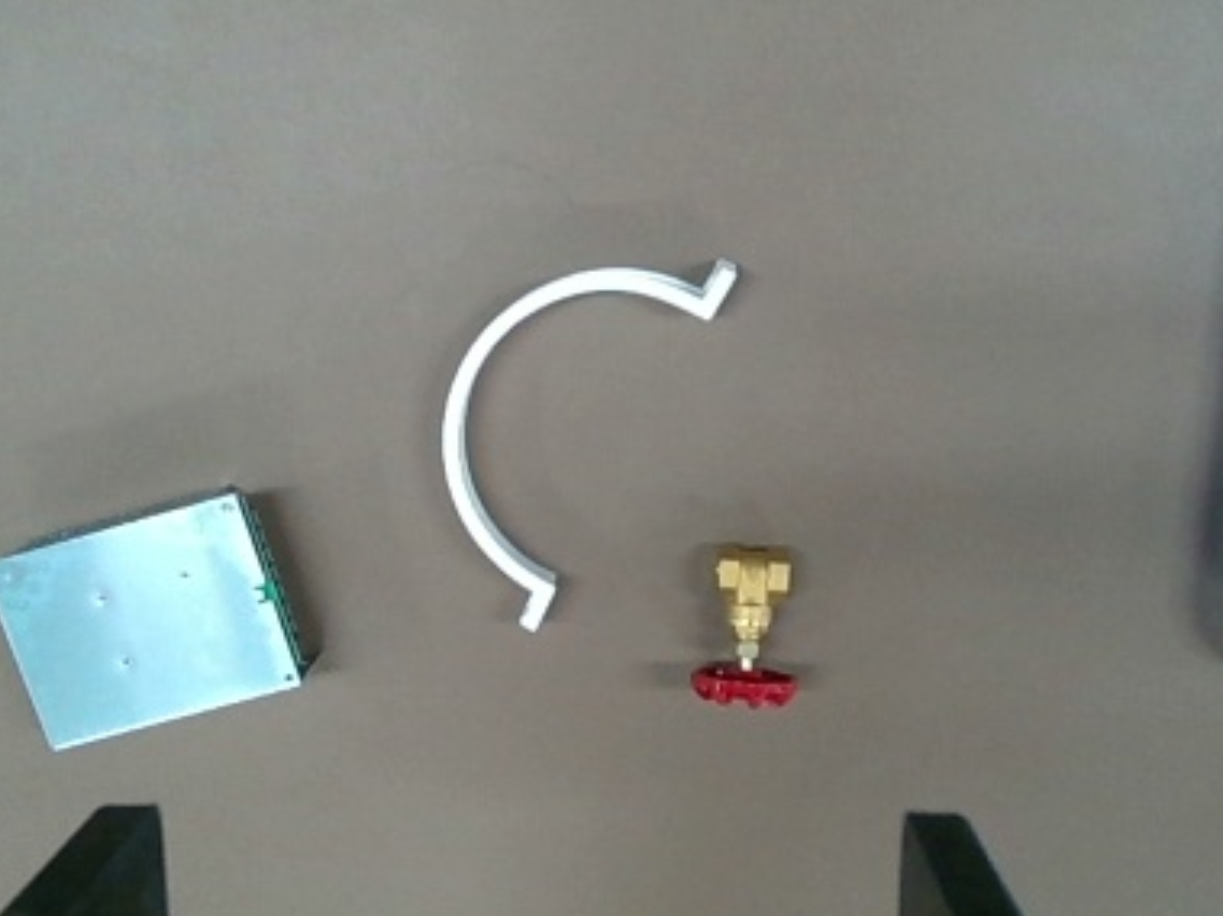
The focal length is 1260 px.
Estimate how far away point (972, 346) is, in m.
0.60
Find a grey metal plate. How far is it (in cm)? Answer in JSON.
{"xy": [143, 620], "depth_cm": 59.0}
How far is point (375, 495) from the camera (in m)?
0.62
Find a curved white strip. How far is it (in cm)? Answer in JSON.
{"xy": [640, 282], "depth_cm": 58.0}
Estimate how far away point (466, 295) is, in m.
0.60
